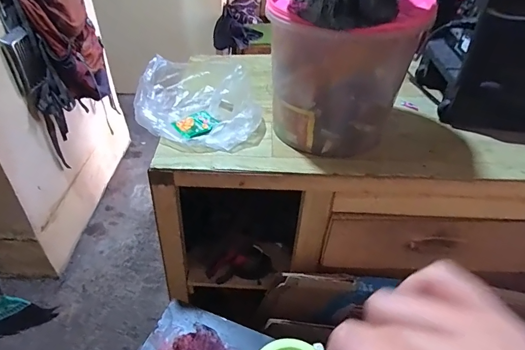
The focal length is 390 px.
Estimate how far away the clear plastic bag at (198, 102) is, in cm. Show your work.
Edges: (134, 109), (261, 109)
Physical size ≈ 25.9 cm
Size in the image = 261 - 134 = 127 px
Depth = focal length × physical size / size in the image = 390 × 25.9 / 127 = 79.5 cm
